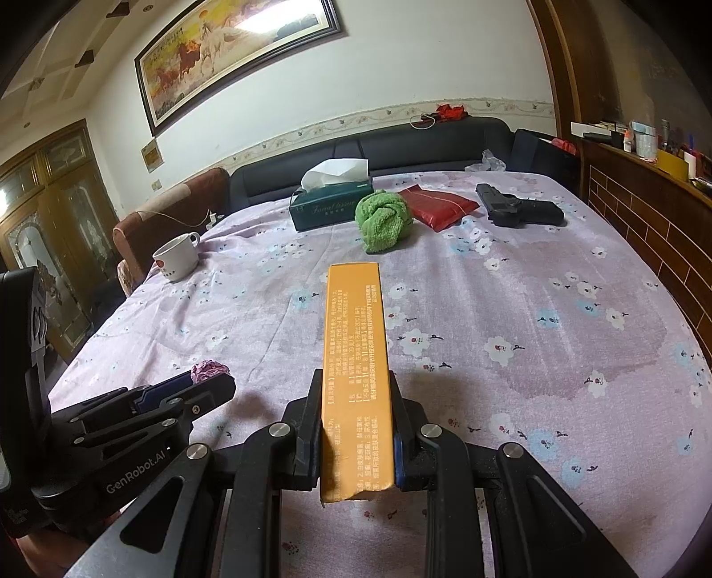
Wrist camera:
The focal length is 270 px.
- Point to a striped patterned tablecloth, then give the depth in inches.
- I can't answer that: there isn't a striped patterned tablecloth in the photo.
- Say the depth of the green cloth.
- 12.0 inches
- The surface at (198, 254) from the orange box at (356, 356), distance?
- 20.3 inches
